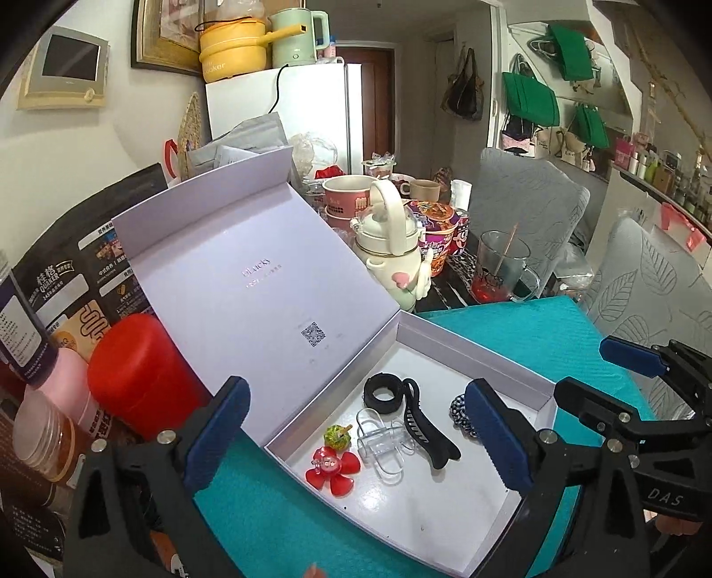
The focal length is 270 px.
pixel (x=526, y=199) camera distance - 651 mm
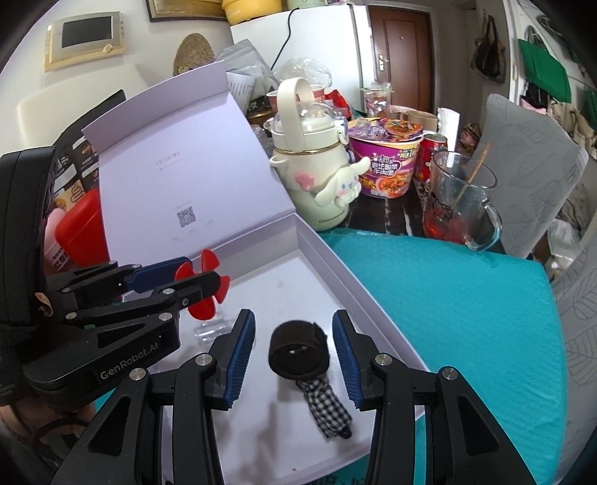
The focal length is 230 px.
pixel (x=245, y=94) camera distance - 348 mm
